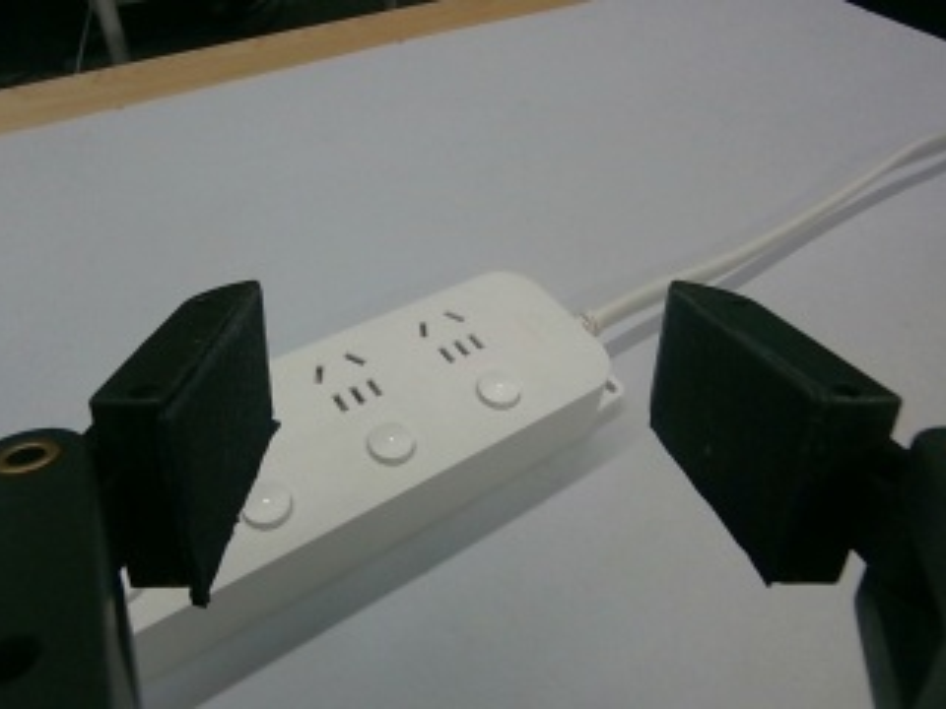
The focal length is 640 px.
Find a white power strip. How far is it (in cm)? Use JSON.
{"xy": [453, 391], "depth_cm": 21.7}
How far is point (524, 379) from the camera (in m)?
0.223
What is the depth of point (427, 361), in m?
0.226
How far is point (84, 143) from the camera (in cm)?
37.2
